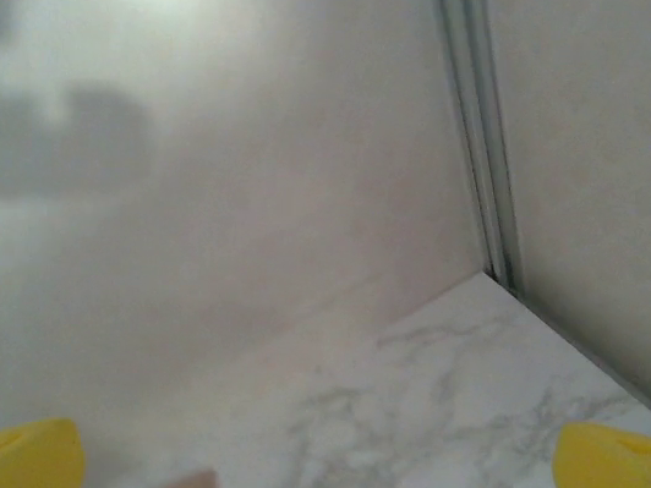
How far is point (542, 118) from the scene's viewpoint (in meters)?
0.439

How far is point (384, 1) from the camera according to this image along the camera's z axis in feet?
1.408

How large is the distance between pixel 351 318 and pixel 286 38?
331 mm

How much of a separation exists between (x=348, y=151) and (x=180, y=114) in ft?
0.547

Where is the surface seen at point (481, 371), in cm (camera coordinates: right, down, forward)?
(17.1, 14.0, 52.6)

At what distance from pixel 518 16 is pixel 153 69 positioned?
30.1cm

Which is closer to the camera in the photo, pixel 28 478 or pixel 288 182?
pixel 28 478

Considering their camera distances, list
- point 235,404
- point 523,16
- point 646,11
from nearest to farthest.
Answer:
point 646,11
point 523,16
point 235,404

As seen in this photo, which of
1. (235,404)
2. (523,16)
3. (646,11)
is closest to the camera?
(646,11)

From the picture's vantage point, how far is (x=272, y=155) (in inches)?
17.91

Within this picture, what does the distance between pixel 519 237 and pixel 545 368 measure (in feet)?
0.523

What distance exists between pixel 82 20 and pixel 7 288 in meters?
0.235

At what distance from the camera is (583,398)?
0.464 metres

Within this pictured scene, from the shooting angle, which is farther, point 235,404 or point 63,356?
point 235,404

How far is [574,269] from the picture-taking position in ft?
1.671

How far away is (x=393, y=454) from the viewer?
1.608 feet

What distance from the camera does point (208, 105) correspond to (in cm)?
41.0

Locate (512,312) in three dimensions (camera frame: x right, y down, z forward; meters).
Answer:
(0.221, 0.081, 0.570)

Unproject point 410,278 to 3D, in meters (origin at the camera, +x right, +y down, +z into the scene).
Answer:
(0.106, 0.043, 0.604)

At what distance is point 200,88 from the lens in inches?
15.76

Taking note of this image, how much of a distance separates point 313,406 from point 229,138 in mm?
326

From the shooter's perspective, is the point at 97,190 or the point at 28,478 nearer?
the point at 28,478

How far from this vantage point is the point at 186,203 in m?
0.443
